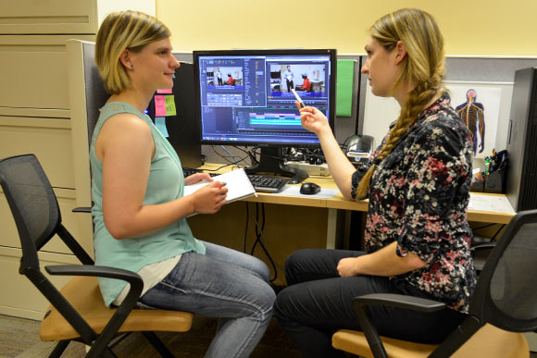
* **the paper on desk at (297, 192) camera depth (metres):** 2.642
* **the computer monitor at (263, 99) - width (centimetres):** 52.8
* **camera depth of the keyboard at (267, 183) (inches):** 105.3
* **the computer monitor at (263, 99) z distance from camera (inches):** 112.1
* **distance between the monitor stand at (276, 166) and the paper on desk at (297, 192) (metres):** 0.282
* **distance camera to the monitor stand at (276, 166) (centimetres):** 289.6
